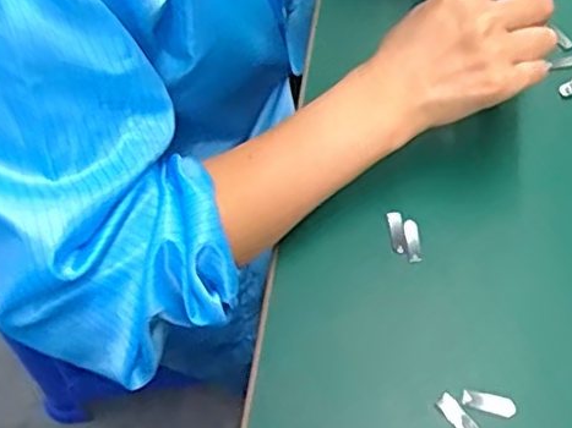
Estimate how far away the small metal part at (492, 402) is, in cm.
40.7
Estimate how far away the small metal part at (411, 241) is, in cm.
45.8
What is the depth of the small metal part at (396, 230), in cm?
45.9
